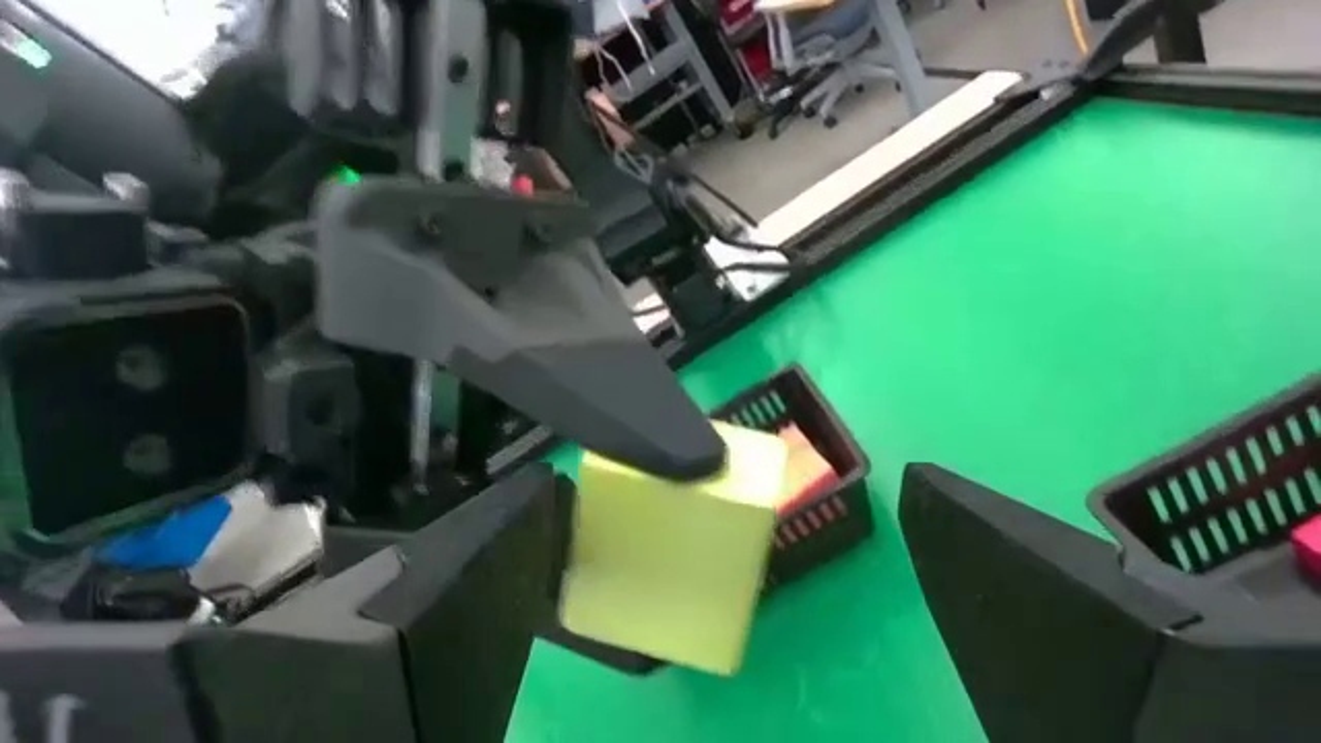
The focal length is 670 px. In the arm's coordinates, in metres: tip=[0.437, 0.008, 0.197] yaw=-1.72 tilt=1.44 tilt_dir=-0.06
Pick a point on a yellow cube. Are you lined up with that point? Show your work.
Yellow cube: pixel (671, 541)
Spot straight below the gripper: (730, 491)
Error right in the picture ≈ -0.007 m
Error up in the picture ≈ -0.012 m
Picture right, in the arm's axes = (cos(yaw), sin(yaw)) = (cos(-1.72), sin(-1.72)) = (-0.149, -0.989)
Picture up, in the arm's axes = (-sin(yaw), cos(yaw)) = (0.989, -0.149)
Move = error right · picture right + error up · picture up = -0.007 · (-0.149, -0.989) + (-0.012) · (0.989, -0.149) = (-0.011, 0.009) m
Goal = tip + move = (0.437, 0.008) + (-0.011, 0.009) = (0.426, 0.017) m
Distance to move = √((-0.011)² + 0.009²) = 0.014 m
Lined up (within 0.02 m)? 0.014 < 0.02, so yes
